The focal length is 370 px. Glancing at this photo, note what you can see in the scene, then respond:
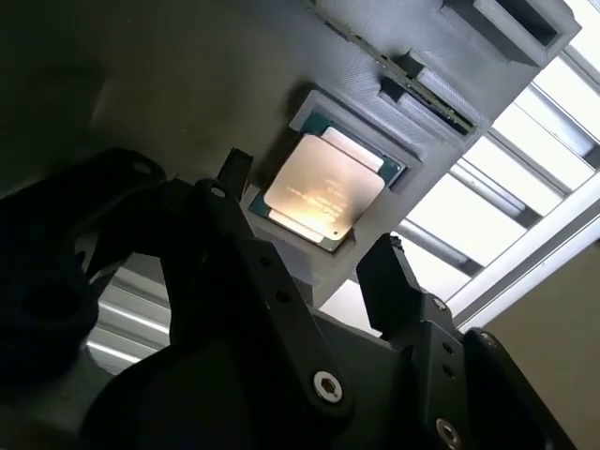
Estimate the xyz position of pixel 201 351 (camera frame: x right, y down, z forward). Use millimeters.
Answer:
(-18, 24, 69)

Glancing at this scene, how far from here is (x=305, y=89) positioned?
0.150 m

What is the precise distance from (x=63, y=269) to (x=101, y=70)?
112 mm

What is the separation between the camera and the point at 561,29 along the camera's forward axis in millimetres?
118

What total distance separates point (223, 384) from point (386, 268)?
8.9cm

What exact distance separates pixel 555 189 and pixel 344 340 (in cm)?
16.1

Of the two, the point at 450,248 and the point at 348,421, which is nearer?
the point at 348,421

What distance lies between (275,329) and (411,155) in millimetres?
112

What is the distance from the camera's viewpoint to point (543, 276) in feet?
0.697

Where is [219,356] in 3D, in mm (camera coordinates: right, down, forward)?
(-15, 25, 70)

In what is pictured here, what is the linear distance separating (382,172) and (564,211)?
0.110 metres

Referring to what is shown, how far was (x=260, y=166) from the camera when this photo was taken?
16.7 cm

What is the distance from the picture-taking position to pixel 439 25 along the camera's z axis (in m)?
0.137

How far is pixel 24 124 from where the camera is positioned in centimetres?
15.5

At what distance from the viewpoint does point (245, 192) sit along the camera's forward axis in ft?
0.533

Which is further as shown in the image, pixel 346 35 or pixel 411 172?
pixel 411 172

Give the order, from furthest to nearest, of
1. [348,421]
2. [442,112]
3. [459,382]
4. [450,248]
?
[450,248] > [442,112] > [459,382] > [348,421]

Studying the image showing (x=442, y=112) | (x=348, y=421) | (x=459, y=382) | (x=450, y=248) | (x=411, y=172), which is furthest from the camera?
(x=450, y=248)

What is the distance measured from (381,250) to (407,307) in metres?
0.032

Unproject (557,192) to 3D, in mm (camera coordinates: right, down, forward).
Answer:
(131, -16, 186)

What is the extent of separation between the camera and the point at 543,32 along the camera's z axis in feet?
0.396

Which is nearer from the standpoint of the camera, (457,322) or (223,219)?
(223,219)

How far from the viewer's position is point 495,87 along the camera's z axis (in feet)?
0.489
